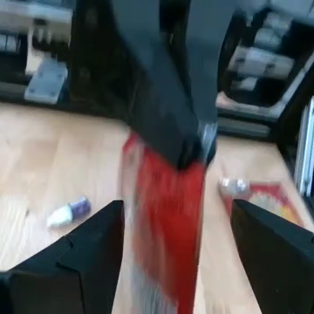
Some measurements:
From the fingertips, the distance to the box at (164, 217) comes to 2.3 centimeters.
